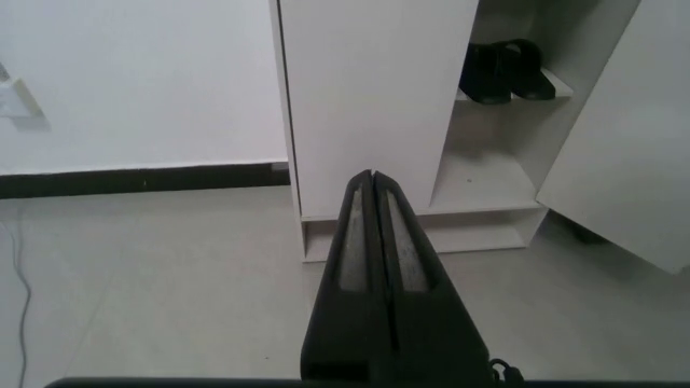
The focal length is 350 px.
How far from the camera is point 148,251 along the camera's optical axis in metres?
0.823

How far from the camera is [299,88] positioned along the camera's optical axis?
19.17 inches

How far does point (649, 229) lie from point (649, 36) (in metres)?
0.324

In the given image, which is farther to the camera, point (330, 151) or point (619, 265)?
point (619, 265)

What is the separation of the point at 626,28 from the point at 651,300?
0.586m

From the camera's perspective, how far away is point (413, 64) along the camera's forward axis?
0.490 metres

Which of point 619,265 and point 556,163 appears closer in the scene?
point 556,163

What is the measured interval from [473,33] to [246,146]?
591 mm

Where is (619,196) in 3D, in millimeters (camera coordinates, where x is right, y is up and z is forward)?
(492, 3, 621)

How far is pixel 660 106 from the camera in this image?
52.3 centimetres

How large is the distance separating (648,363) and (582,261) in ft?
0.744

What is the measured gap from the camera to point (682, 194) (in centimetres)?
55.3

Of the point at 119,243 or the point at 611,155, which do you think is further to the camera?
the point at 119,243

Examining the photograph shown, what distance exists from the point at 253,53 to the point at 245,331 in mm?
573

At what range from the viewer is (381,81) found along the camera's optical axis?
50.0 cm

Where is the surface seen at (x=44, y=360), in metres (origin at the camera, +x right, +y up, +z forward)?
(-0.568, -0.308, 0.662)

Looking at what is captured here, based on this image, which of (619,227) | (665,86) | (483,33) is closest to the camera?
(665,86)

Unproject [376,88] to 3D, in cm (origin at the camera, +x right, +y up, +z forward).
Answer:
(4.7, 15.8, 50.7)

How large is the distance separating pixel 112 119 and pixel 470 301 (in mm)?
900

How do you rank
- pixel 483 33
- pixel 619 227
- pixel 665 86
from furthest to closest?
pixel 483 33 > pixel 619 227 > pixel 665 86

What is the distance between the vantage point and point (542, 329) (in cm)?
70.5

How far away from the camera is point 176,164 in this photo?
90.3 centimetres

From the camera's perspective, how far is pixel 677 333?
705mm
